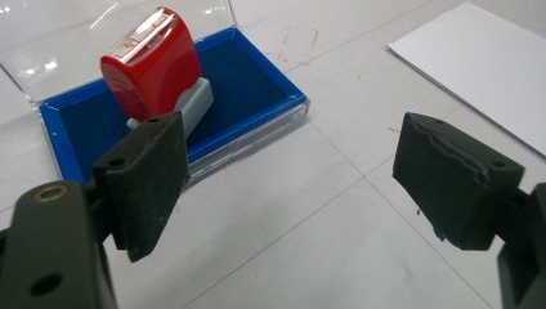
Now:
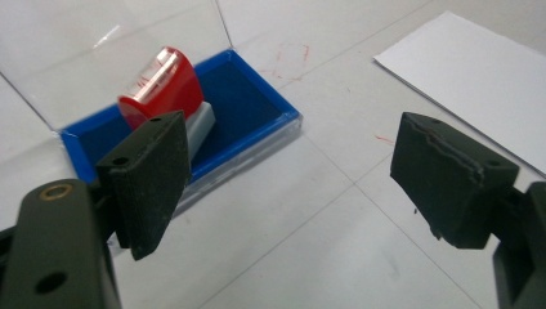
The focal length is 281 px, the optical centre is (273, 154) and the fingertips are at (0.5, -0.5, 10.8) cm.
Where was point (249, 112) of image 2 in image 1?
[251, 94]
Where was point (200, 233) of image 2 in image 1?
[189, 224]
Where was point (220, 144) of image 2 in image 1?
[218, 126]
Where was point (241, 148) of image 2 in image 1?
[240, 132]
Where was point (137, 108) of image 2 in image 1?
[123, 73]
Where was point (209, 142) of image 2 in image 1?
[205, 122]
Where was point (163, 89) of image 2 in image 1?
[154, 52]
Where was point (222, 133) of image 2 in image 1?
[220, 114]
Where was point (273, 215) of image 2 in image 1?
[273, 207]
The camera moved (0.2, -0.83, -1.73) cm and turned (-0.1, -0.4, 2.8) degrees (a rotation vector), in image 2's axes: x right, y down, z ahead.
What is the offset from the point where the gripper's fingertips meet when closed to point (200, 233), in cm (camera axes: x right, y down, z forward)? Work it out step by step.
In image 1: (189, 224)
Lens distortion: small
With the camera's turn undone = (189, 224) rotated by (0.1, 0.4, -2.8) degrees = (195, 227)
Shift in y = 227 - 233 = -6 px, too small to triangulate
Depth by eye: about 15.9 cm
Right of the camera = (x - centre x) * depth / focal length = (200 - 273) * 15.9 / 281 = -4.1 cm
Down from the camera = (y - centre y) * depth / focal length = (233 - 154) * 15.9 / 281 = 4.5 cm
Offset = (right, down, depth) - fingertips = (-4.1, 4.5, 15.9) - (0.5, -0.5, 10.8) = (-4.6, 5.0, 5.1) cm
Would closing now pinch that exact spot? no
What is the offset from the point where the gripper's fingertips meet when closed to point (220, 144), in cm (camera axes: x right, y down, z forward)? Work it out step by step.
In image 1: (218, 126)
Lens distortion: small
With the camera's turn undone = (218, 126) rotated by (0.1, 0.4, -2.8) degrees = (219, 128)
Shift in y = 128 - 144 = -16 px
Pixels from centre = 128 - 154 = -26 px
Depth = (focal length * move down - pixels from centre * move ahead) / shift = (281 * (-0.83) - (-26) * (-1.73)) / (-16) = (-233.23 - 44.98) / (-16) = -278.21 / (-16) = 17.4 cm
Right of the camera = (x - centre x) * depth / focal length = (220 - 273) * 17.4 / 281 = -3.3 cm
Down from the camera = (y - centre y) * depth / focal length = (144 - 154) * 17.4 / 281 = -0.6 cm
Offset = (right, down, depth) - fingertips = (-3.3, -0.6, 17.4) - (0.5, -0.5, 10.8) = (-3.8, -0.1, 6.6) cm
Would closing now pinch that exact spot? no
